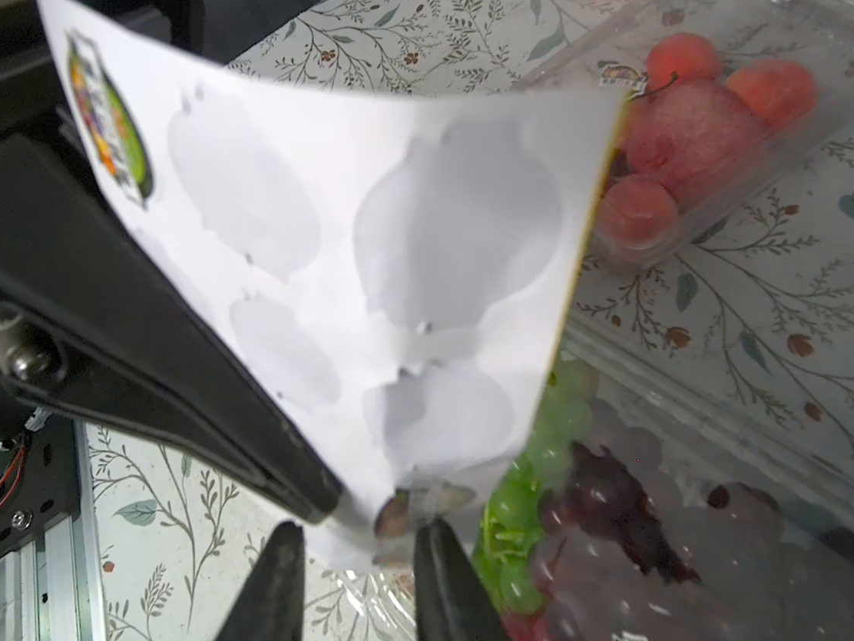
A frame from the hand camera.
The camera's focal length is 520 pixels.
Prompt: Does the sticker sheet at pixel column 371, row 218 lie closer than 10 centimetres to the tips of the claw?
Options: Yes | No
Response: Yes

